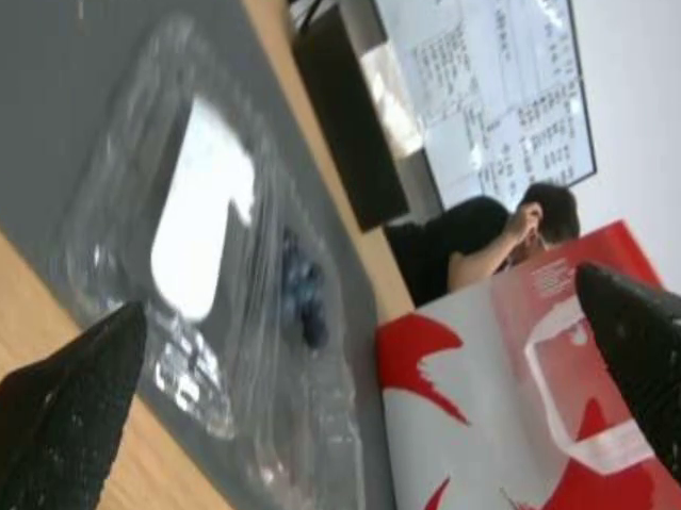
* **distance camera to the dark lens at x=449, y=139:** no dark lens in view
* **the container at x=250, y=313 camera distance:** 32.1 centimeters
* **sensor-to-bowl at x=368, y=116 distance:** not in frame
